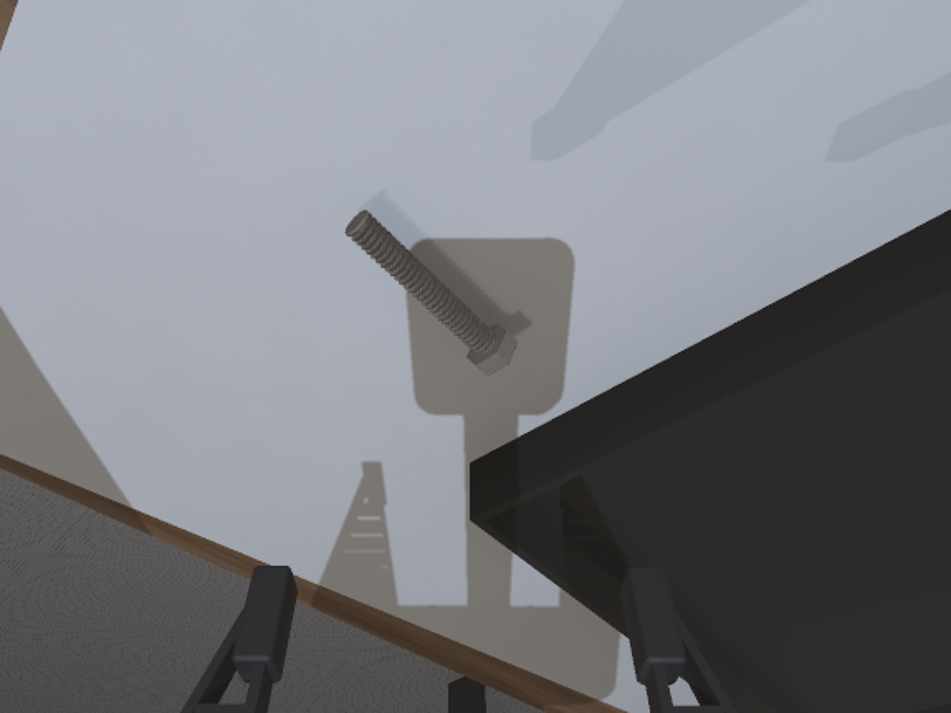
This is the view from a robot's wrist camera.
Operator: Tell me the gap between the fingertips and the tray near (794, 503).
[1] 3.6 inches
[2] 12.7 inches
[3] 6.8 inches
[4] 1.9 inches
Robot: 3
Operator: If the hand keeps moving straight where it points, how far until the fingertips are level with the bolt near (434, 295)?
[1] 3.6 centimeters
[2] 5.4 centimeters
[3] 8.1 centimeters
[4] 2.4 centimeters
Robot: 3
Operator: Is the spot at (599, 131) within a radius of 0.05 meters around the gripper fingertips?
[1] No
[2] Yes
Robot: 1
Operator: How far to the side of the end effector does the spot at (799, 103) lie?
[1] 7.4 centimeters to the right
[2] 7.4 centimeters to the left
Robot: 1
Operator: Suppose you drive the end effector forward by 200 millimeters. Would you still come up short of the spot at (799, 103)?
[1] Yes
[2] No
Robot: 2
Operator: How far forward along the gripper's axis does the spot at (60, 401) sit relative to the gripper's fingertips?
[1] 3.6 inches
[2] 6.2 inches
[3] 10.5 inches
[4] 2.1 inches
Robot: 1
